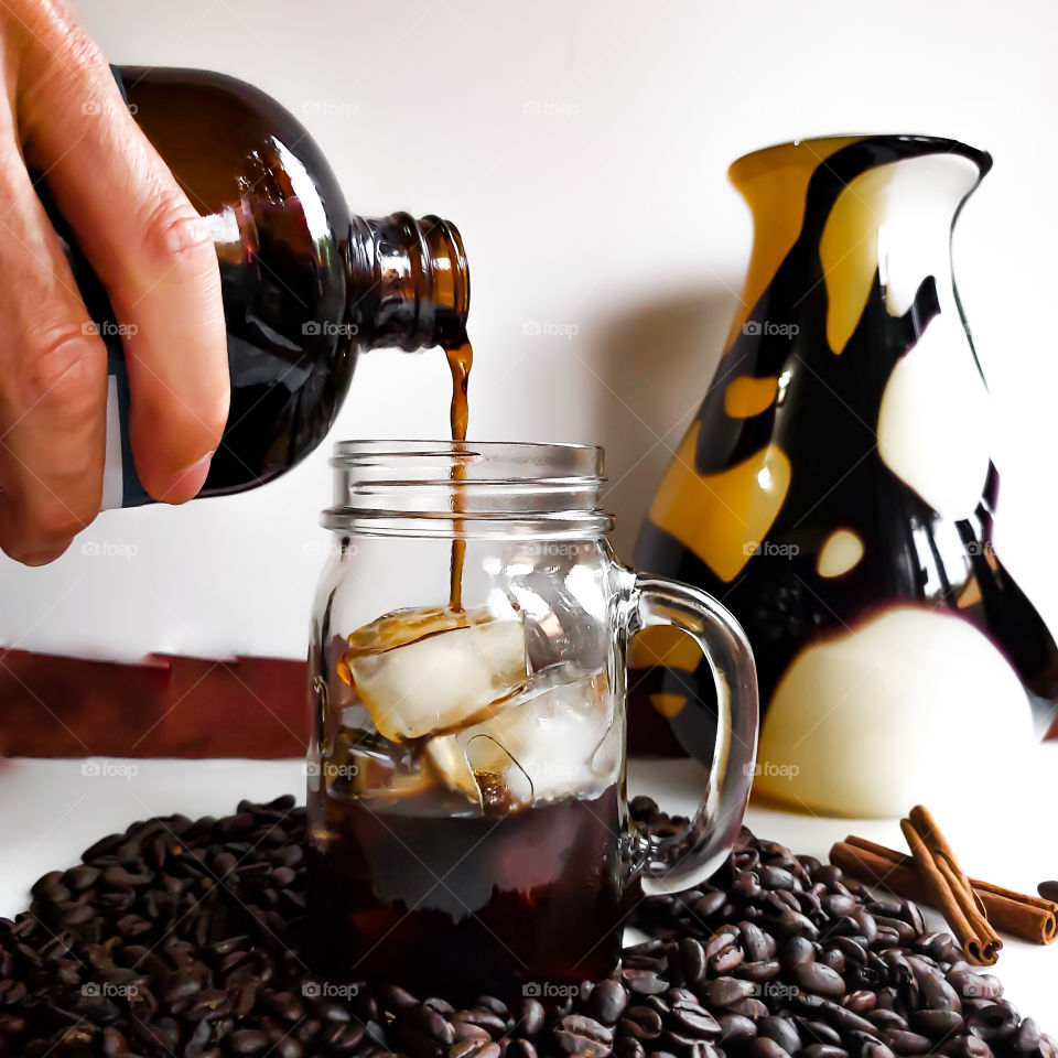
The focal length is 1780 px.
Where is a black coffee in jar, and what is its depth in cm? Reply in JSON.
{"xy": [466, 896], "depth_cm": 40.2}
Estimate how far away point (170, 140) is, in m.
0.409
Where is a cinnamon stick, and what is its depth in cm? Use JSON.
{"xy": [952, 900], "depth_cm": 45.7}
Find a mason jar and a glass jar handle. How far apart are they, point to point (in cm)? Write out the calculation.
Mason jar: pixel (493, 723), depth ≈ 40.4 cm
Glass jar handle: pixel (732, 732), depth ≈ 42.7 cm
Difference in the image plane ≈ 5.7 cm
Depth difference = 42.7 - 40.4 = 2.3 cm
Distance = sqrt(difference in the image plane^2 + depth difference^2) = sqrt(5.7^2 + 2.3^2) = 6.1 cm
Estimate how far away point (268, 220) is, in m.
0.412
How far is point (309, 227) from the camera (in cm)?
41.9
